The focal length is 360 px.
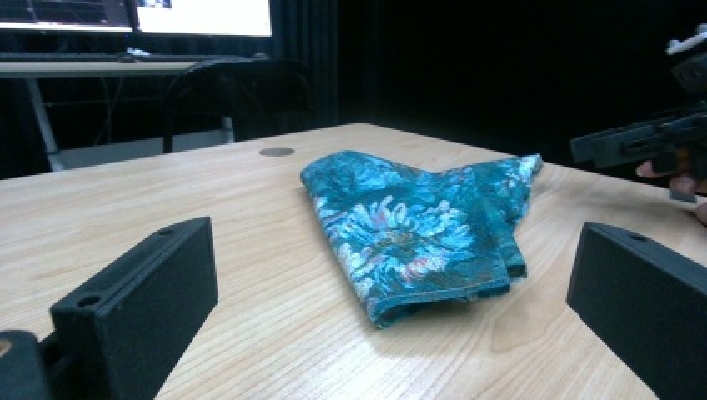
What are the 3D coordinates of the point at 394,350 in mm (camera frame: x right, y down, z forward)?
(20, 73, 173)

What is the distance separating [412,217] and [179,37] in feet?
5.96

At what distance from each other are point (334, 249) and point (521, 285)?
12.0 cm

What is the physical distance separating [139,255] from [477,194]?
24.8 centimetres

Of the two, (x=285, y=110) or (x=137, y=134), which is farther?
(x=137, y=134)

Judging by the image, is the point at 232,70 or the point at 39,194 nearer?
the point at 39,194

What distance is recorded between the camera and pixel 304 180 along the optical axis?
347 millimetres

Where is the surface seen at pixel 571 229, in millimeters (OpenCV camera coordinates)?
(183, 25, 299)

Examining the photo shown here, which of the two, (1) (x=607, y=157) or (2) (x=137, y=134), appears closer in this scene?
(1) (x=607, y=157)

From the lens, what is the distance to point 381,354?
171 millimetres

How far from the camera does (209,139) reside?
176.0 centimetres

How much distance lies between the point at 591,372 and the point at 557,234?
14.9 centimetres

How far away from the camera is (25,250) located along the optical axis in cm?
25.3

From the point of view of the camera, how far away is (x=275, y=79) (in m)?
1.05

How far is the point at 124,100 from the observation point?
170.1 centimetres

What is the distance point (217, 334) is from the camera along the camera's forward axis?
7.16 inches

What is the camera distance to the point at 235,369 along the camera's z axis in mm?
162

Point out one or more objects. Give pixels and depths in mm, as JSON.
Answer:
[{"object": "cloth", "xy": [409, 229], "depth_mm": 248}]
